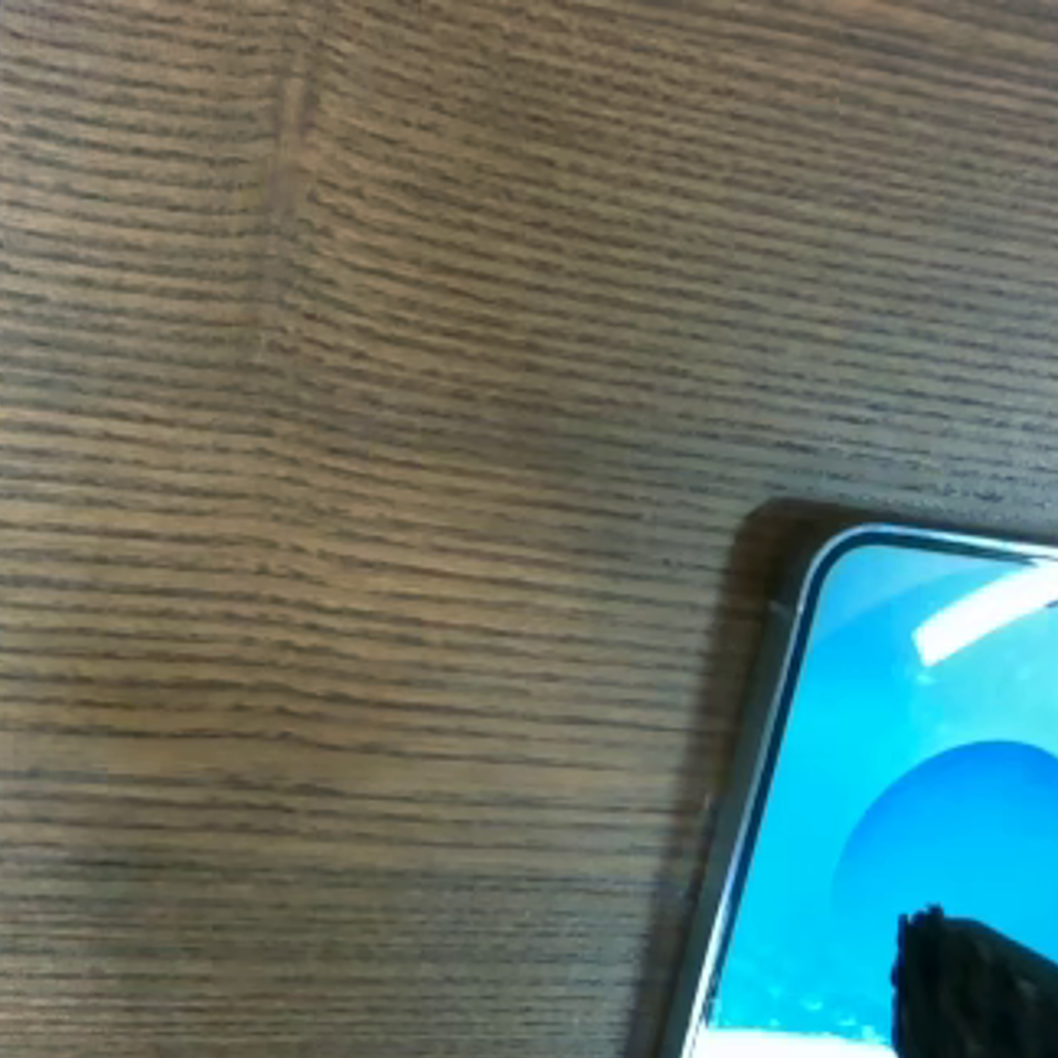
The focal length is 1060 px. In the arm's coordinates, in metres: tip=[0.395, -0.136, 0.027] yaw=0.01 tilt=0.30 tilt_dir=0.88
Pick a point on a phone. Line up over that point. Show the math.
Phone: at (997, 680)
Spot straight below the gripper: (357, 792)
Gap right in the image ≈ 0.082 m
Gap up in the image ≈ 0.012 m
Image right, in the arm's axes = (cos(yaw), sin(yaw)) = (cos(0.01), sin(0.01)) = (1.000, 0.010)
Image up, in the arm's axes = (-sin(yaw), cos(yaw)) = (-0.010, 1.000)
Move = gap right × image right + gap up × image up = 0.082 × (1.000, 0.010) + 0.012 × (-0.010, 1.000) = (0.082, 0.013) m
New position = tip + move = (0.395, -0.136) + (0.082, 0.013) = (0.477, -0.123) m
Length of the move = √(0.082² + 0.013²) = 0.083 m
Already lined up (within 0.02 m)? 0.083 ≥ 0.02, so no
